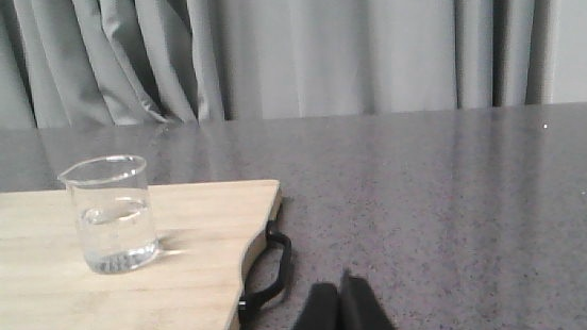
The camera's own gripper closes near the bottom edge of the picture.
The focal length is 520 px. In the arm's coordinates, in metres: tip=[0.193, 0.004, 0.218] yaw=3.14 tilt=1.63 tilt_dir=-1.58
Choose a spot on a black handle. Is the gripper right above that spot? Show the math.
Black handle: at (285, 266)
Spot straight below the gripper: below the image
Error right in the image: about -0.045 m
Error up in the image: about 0.198 m
Image right, in the arm's axes = (cos(yaw), sin(yaw)) = (cos(3.14), sin(3.14)) = (-1.000, 0.002)
Image up, in the arm's axes = (-sin(yaw), cos(yaw)) = (-0.002, -1.000)
Move = error right * image right + error up * image up = -0.045 * (-1.000, 0.002) + 0.198 * (-0.002, -1.000) = (0.045, -0.198) m
Target = tip + move = (0.193, 0.004) + (0.045, -0.198) = (0.238, -0.194) m
Distance to move = sqrt(0.045^2 + (-0.198)^2) = 0.203 m
Lined up (within 0.02 m)? 0.203 >= 0.02, so no
